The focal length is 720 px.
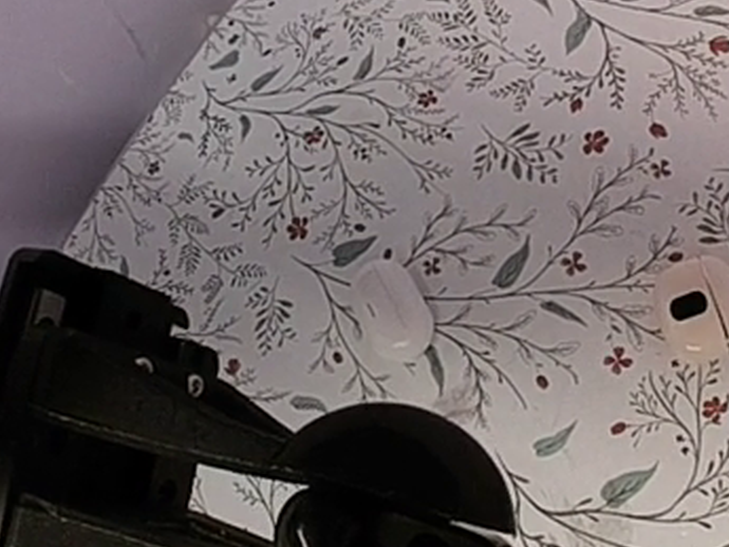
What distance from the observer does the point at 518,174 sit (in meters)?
0.431

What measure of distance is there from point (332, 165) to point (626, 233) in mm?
215

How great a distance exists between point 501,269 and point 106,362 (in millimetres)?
292

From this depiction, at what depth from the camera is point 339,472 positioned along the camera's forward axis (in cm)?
12.5

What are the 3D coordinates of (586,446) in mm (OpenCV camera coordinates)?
(113, 89, 350)

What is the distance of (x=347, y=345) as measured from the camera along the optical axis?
17.36 inches

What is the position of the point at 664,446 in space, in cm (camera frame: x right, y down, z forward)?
(14.8, 8.8, 33.1)

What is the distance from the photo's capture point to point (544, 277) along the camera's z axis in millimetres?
398

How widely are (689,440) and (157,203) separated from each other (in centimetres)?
43.9

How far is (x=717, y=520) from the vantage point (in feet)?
0.999

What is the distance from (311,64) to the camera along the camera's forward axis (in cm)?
55.9

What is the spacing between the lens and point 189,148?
0.588 meters

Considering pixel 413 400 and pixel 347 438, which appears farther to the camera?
pixel 413 400

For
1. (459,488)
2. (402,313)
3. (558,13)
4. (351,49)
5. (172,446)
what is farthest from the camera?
(351,49)

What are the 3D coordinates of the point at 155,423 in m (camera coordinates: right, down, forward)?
(-0.045, 0.033, 0.150)

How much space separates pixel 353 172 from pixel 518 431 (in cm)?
21.6

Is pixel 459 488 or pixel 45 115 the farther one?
pixel 45 115

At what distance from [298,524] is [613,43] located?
401mm

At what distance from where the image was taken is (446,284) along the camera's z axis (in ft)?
1.395

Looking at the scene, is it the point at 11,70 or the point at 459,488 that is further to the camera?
the point at 11,70

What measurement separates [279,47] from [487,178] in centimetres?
24.6

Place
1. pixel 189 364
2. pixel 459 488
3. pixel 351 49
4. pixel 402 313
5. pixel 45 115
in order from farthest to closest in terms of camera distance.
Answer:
pixel 45 115 → pixel 351 49 → pixel 402 313 → pixel 189 364 → pixel 459 488

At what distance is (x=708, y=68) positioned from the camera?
0.394m
